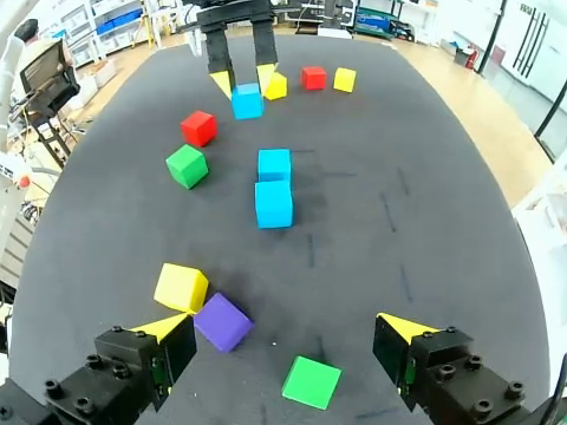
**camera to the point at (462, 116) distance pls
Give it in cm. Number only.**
173.9

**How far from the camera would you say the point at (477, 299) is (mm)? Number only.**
181

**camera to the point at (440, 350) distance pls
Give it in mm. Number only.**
55

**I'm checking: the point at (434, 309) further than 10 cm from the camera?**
yes

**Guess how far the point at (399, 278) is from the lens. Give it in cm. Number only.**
19.8

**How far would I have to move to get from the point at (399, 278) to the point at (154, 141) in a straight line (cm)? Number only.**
33.8

